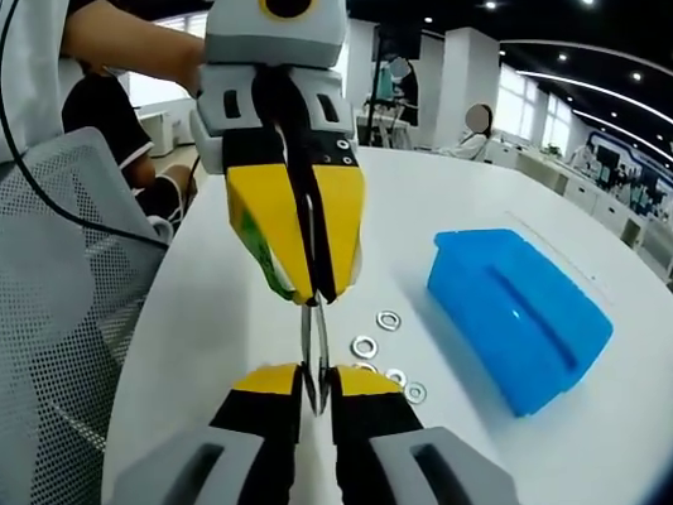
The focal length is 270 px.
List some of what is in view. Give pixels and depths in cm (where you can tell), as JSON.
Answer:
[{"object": "table", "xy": [205, 317], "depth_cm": 18.1}, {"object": "tweezers", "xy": [315, 341]}, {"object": "container", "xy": [519, 317]}]

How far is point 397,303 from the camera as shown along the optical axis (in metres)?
0.22

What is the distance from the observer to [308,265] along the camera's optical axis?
0.277ft

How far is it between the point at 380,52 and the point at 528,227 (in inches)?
72.53

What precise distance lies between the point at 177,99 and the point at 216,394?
15.367ft

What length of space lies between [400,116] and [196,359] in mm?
2610

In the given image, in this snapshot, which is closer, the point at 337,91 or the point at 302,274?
the point at 302,274

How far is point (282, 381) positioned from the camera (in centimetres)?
8.8

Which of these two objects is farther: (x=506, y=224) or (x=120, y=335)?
(x=506, y=224)

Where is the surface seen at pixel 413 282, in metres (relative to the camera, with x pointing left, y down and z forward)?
(-0.074, 0.028, 0.247)

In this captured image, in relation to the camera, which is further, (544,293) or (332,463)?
(544,293)

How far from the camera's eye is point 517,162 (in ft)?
7.83

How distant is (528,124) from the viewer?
13.117ft

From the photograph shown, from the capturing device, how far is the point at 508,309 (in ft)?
0.48

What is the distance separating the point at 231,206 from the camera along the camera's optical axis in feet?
0.29

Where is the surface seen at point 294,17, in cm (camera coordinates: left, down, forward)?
(1.9, -12.1, 9.6)

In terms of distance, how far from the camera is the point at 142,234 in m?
0.22

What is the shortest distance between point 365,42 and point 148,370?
4.43 metres
